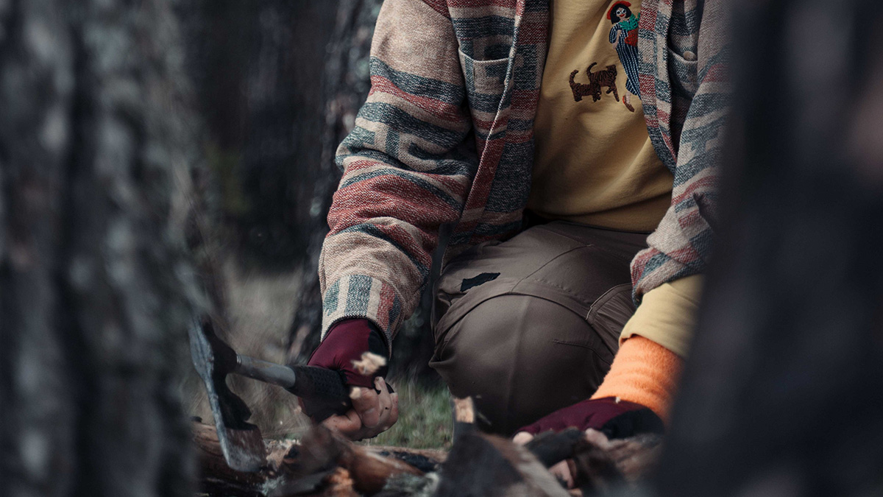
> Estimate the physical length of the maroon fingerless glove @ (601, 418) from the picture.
16.4 cm
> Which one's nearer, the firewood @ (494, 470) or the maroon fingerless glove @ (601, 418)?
the firewood
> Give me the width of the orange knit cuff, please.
8.6 cm
